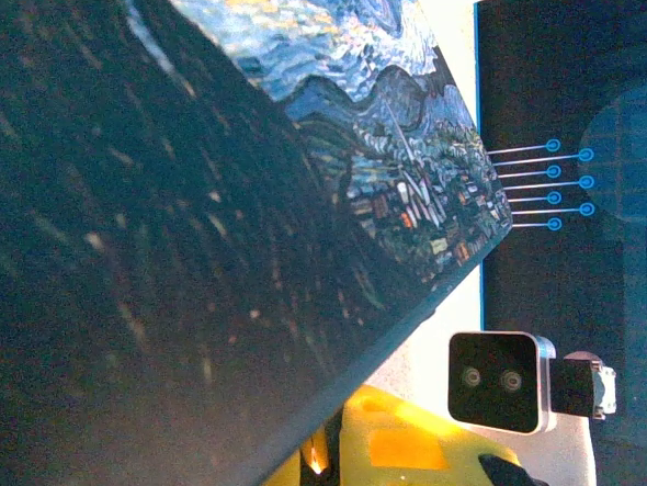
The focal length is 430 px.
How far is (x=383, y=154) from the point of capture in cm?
8.3

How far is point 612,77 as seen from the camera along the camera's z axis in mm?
569

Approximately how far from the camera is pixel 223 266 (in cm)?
5.0

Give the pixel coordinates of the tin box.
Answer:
(185, 260)

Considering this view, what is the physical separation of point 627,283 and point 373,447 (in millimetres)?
625

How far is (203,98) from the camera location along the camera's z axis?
0.05m

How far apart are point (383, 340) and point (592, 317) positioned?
0.63 m

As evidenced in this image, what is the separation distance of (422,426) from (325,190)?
4.2 cm

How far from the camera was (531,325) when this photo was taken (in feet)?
2.03

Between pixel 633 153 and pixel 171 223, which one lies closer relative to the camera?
pixel 171 223

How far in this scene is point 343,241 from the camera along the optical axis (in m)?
0.07

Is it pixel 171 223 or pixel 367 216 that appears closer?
pixel 171 223

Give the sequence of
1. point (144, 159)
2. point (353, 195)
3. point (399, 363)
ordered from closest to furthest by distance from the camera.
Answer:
1. point (144, 159)
2. point (353, 195)
3. point (399, 363)

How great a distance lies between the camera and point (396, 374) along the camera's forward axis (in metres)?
0.34

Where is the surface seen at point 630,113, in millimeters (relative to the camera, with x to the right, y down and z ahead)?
(399, -168, 559)

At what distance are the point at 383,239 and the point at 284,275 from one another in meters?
0.03

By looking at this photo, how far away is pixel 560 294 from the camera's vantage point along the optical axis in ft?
1.97

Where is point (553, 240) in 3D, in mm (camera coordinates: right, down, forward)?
(324, -3, 605)
